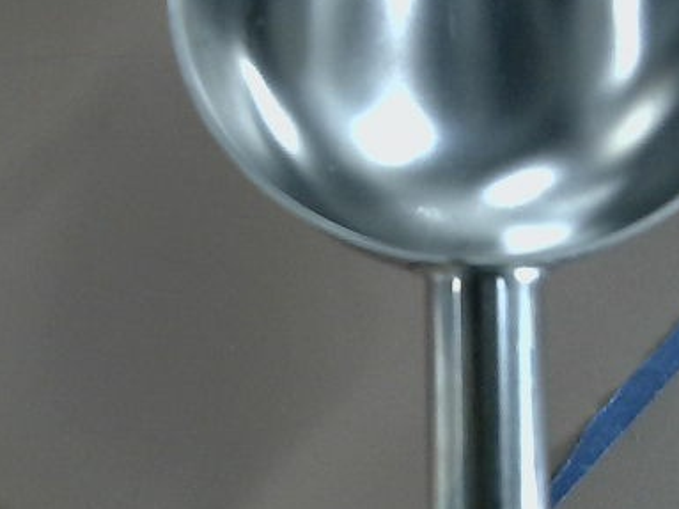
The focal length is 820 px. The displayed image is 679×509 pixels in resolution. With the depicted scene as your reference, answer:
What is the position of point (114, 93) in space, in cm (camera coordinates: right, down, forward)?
(-7.8, -5.6, 29.4)

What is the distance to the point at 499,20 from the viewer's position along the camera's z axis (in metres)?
0.145

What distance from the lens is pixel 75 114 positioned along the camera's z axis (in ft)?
0.966

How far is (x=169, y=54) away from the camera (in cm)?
29.4

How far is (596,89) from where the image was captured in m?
0.139

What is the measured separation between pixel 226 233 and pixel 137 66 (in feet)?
0.222

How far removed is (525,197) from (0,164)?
0.715 ft

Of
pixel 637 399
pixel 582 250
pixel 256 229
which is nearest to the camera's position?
pixel 582 250

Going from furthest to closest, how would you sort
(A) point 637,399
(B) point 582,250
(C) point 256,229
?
(C) point 256,229
(A) point 637,399
(B) point 582,250

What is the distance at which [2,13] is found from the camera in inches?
11.97

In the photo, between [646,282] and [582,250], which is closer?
[582,250]

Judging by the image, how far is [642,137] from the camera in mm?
132

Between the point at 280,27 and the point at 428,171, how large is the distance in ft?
0.115

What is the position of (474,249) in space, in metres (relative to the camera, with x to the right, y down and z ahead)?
(0.022, -0.001, 0.132)

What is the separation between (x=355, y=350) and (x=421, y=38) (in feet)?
0.467

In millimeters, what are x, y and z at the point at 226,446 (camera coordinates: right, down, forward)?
(-37, 62, 269)

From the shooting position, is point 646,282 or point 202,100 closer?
point 202,100

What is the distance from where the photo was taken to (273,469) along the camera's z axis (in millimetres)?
266

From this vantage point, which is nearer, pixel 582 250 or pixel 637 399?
pixel 582 250

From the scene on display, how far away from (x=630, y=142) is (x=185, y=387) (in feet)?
0.600

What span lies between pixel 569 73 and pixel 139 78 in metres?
0.190

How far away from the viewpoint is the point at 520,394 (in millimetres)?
101

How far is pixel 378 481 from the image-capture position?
0.261 m
